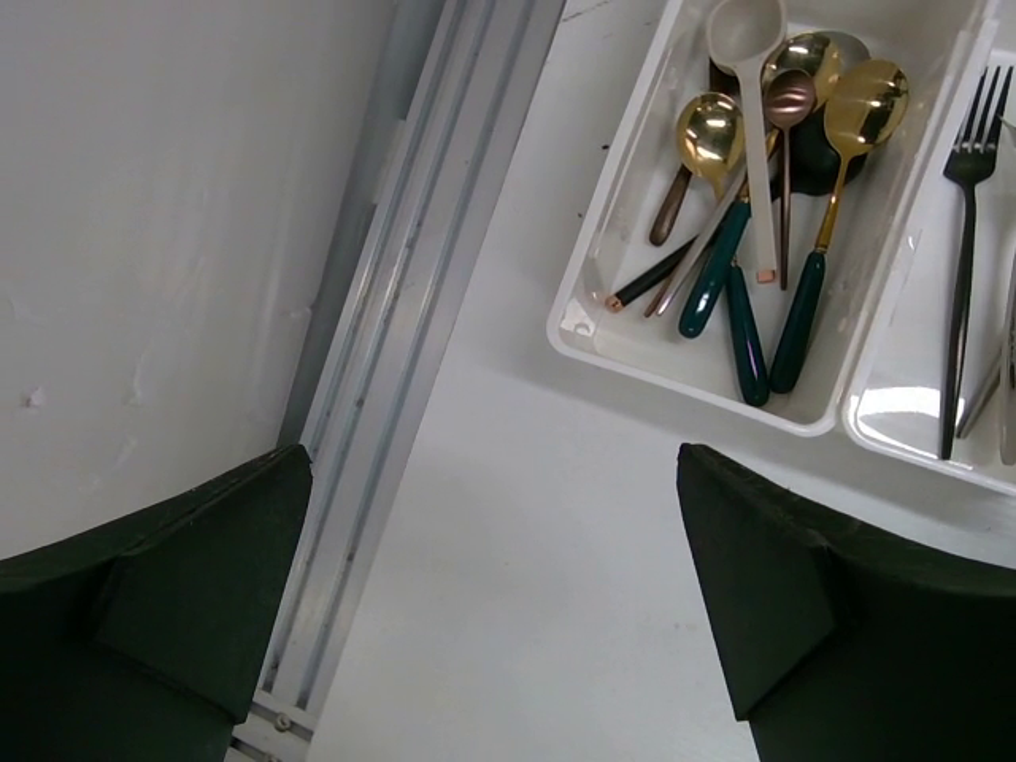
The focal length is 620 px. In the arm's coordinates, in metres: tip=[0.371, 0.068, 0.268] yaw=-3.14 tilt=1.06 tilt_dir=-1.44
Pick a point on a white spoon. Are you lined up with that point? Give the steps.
White spoon: at (746, 30)
Going straight down, the gripper lands at: (593, 475)
Error right in the picture: about 0.102 m
Error up in the picture: about 0.259 m
Picture right, in the arm's axes = (cos(yaw), sin(yaw)) = (cos(-3.14), sin(-3.14)) = (-1.000, -0.002)
Picture up, in the arm's axes = (-sin(yaw), cos(yaw)) = (0.002, -1.000)
Move = error right * picture right + error up * picture up = 0.102 * (-1.000, -0.002) + 0.259 * (0.002, -1.000) = (-0.101, -0.259) m
New position = tip + move = (0.371, 0.068) + (-0.101, -0.259) = (0.270, -0.191) m
Length of the move = sqrt((-0.101)^2 + (-0.259)^2) = 0.278 m
Lined up (within 0.02 m)? 0.278 >= 0.02, so no
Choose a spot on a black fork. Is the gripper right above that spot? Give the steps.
Black fork: at (975, 150)
Going straight down, the gripper lands at: (593, 475)
Error right in the picture: about 0.221 m
Error up in the picture: about 0.177 m
Picture right, in the arm's axes = (cos(yaw), sin(yaw)) = (cos(-3.14), sin(-3.14)) = (-1.000, -0.002)
Picture up, in the arm's axes = (-sin(yaw), cos(yaw)) = (0.002, -1.000)
Move = error right * picture right + error up * picture up = 0.221 * (-1.000, -0.002) + 0.177 * (0.002, -1.000) = (-0.221, -0.177) m
New position = tip + move = (0.371, 0.068) + (-0.221, -0.177) = (0.150, -0.109) m
Length of the move = sqrt((-0.221)^2 + (-0.177)^2) = 0.283 m
Lined up (within 0.02 m)? 0.283 >= 0.02, so no
